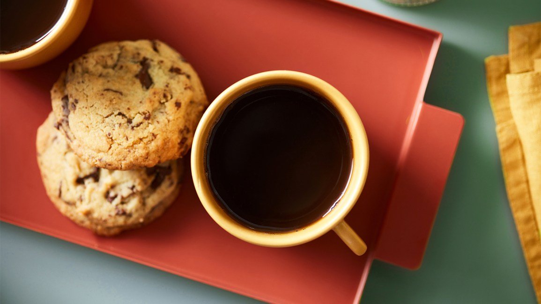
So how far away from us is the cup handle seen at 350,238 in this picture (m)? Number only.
0.319
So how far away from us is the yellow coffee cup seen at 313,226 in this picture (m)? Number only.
0.317
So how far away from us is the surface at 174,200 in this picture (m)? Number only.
0.378
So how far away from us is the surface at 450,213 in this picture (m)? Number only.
0.403
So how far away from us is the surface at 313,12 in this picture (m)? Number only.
0.375
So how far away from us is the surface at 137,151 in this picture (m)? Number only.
0.337
